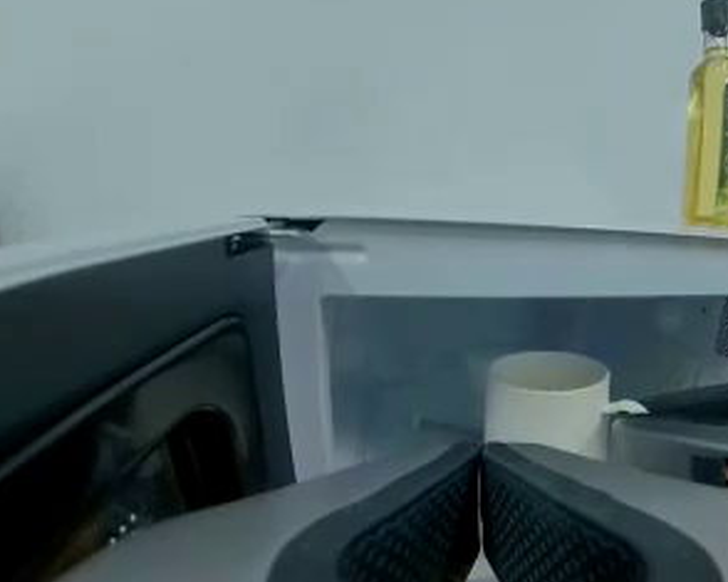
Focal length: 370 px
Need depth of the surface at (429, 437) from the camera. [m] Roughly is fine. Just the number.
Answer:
0.32
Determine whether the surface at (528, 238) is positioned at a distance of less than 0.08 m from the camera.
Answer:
No.
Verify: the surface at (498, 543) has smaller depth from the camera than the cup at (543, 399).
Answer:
Yes.
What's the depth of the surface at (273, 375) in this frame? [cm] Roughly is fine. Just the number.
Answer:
13
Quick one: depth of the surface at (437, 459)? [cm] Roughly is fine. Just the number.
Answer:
10
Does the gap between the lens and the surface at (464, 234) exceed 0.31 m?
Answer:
No.
